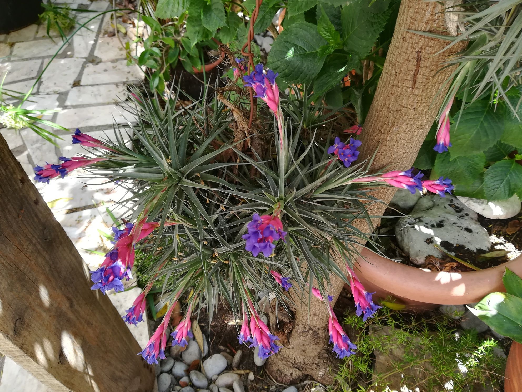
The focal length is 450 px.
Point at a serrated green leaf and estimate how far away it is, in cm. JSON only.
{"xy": [297, 53], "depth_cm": 50.8}
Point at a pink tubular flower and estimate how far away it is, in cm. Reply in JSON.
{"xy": [397, 180], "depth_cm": 43.4}
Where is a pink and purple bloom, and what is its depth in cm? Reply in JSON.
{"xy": [157, 340], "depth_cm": 53.7}
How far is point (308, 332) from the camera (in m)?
0.74
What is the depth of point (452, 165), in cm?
64.6
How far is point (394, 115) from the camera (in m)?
0.48
